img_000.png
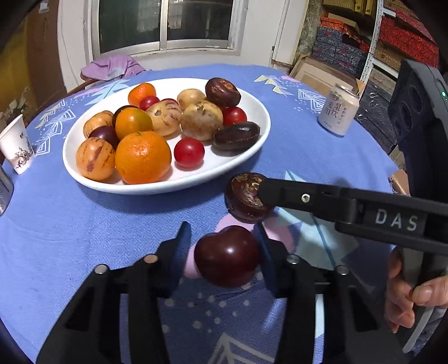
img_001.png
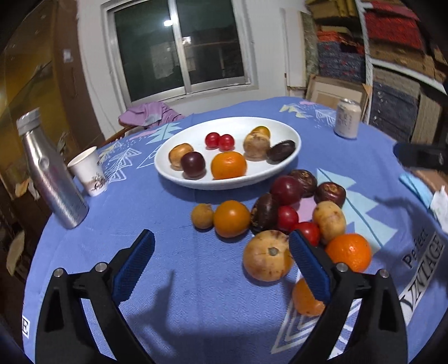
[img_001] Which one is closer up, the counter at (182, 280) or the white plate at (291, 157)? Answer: The counter.
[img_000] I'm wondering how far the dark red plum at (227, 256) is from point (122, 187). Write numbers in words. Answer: Eight centimetres.
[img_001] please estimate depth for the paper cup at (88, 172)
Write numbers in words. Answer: Twenty-six centimetres.
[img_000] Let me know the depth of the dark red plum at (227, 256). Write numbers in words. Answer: Nine centimetres.
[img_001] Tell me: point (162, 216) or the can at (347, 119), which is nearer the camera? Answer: Point (162, 216).
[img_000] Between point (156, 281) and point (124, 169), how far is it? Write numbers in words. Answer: Eight centimetres.
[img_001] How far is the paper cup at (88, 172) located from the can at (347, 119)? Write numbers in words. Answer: Fifty-five centimetres.
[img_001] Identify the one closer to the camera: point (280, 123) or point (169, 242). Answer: Point (169, 242).
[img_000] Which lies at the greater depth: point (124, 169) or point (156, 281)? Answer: Point (124, 169).
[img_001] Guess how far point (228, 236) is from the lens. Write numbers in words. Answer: Seventeen centimetres.
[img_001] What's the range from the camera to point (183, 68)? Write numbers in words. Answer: One hundred sixteen centimetres.
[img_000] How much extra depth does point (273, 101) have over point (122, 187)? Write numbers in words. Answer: Twenty-one centimetres.
